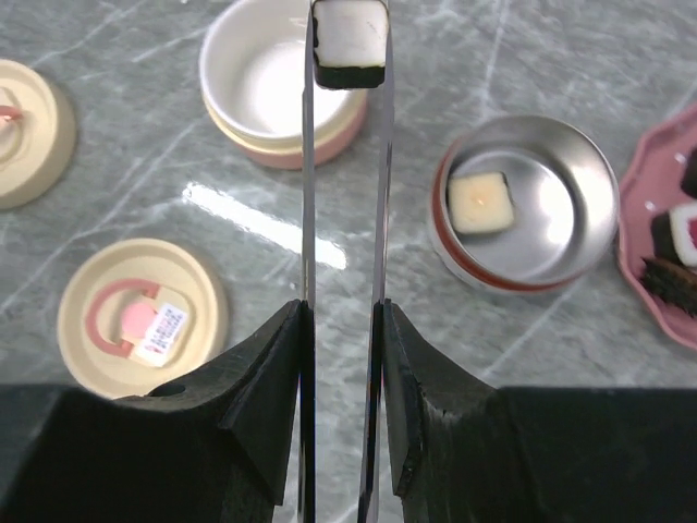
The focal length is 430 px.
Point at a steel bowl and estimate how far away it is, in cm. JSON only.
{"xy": [560, 179], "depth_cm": 30.9}
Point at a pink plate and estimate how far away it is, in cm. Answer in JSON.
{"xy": [649, 187], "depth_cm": 30.8}
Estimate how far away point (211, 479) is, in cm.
5.9
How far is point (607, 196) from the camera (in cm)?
26.7
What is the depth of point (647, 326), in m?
0.303
